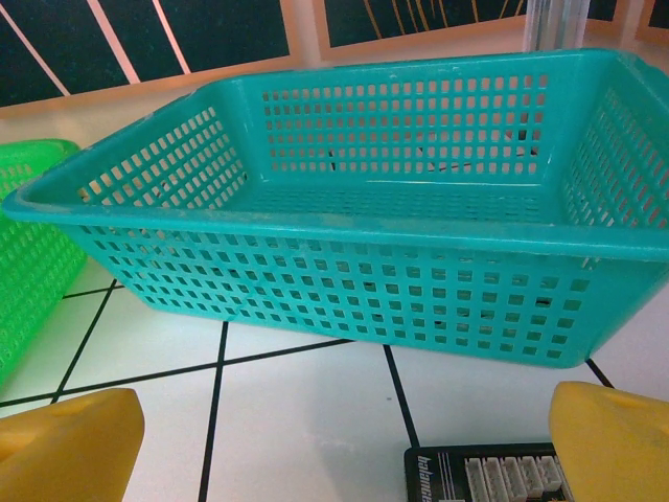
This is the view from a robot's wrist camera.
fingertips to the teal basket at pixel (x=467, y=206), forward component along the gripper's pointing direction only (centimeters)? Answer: 25.6
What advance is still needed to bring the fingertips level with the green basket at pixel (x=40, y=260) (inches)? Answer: 7.5
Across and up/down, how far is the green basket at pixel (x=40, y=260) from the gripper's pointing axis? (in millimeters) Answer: left: 213; down: 62
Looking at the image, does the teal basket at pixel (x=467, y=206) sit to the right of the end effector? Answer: yes
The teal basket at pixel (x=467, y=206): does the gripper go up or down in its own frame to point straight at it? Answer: down
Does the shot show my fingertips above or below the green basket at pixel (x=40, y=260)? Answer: below
